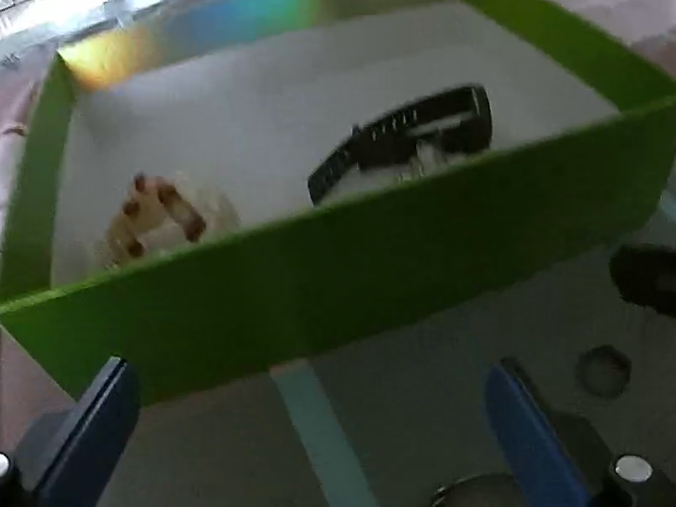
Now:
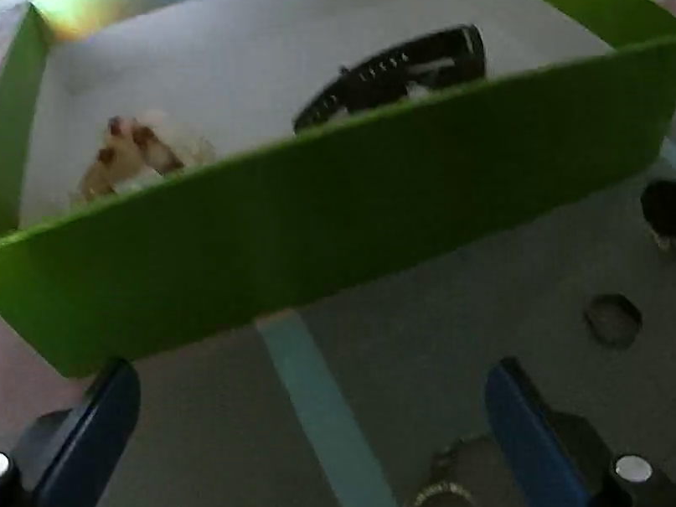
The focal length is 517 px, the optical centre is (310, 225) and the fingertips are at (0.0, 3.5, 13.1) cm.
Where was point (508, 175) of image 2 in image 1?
[507, 236]
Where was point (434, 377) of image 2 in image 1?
[433, 424]
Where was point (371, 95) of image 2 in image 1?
[382, 152]
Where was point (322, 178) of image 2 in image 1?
[335, 246]
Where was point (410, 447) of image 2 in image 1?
[407, 486]
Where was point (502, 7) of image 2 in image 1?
[509, 62]
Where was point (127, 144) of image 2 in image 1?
[152, 200]
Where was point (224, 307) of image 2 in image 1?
[242, 356]
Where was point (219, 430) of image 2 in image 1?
[234, 467]
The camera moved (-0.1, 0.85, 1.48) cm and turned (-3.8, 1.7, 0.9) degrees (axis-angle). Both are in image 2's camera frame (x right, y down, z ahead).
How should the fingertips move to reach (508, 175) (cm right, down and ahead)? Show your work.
Match in image 1: (507, 236)
Lens distortion: too large to triangulate
Estimated depth ~ 16.8 cm
Right of the camera ~ 6.8 cm
Down from the camera ~ -1.7 cm
From the fingertips = (right, down, depth) - fingertips = (6.8, -1.7, 16.8) - (0.0, 3.5, 13.1) = (6.8, -5.2, 3.7) cm
Between the fingers? no
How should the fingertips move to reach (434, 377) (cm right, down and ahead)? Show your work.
Match in image 1: (433, 424)
Lens distortion: too large to triangulate
Estimated depth ~ 15.8 cm
Right of the camera ~ 4.0 cm
Down from the camera ~ 4.9 cm
From the fingertips = (right, down, depth) - fingertips = (4.0, 4.9, 15.8) - (0.0, 3.5, 13.1) = (4.0, 1.4, 2.7) cm
Between the fingers? no
